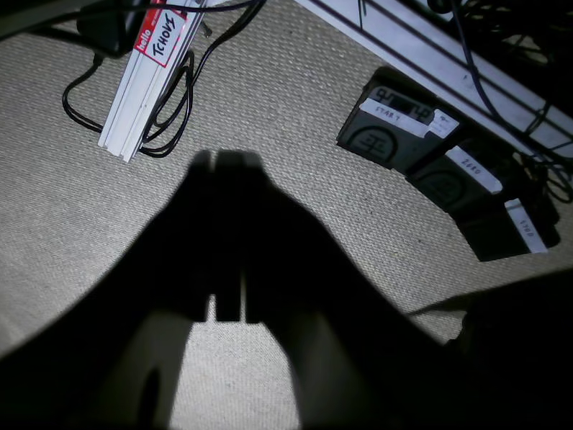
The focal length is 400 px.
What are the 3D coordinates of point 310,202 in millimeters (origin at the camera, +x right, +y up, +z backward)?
(39, 22, -704)

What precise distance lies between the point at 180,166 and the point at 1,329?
89.3 cm

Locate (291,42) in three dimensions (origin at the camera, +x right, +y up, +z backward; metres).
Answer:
(0.005, 0.239, -0.545)

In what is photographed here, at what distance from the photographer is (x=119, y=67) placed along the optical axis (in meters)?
0.596

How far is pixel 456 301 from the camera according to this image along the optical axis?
31.54 inches

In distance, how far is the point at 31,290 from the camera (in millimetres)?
964

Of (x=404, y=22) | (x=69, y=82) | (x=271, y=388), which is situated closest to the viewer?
(x=404, y=22)

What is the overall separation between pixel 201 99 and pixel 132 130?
119mm

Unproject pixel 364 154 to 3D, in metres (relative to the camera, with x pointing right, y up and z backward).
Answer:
(0.115, 0.092, -0.613)

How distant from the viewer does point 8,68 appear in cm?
61.9

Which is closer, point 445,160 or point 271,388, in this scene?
point 445,160

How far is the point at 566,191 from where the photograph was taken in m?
0.598

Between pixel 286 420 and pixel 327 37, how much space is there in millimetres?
993

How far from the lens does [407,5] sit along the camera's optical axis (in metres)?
0.443

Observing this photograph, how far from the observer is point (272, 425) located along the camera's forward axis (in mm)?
1138

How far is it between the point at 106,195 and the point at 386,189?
529 mm

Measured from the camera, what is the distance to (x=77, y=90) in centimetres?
62.8

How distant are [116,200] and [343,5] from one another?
1.802 feet

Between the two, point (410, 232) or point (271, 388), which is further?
point (271, 388)

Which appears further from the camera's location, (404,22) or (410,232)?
(410,232)

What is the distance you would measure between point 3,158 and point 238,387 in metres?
0.789

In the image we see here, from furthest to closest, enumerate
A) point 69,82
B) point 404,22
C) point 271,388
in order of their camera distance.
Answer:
point 271,388 → point 69,82 → point 404,22

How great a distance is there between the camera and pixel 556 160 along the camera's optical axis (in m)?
0.540
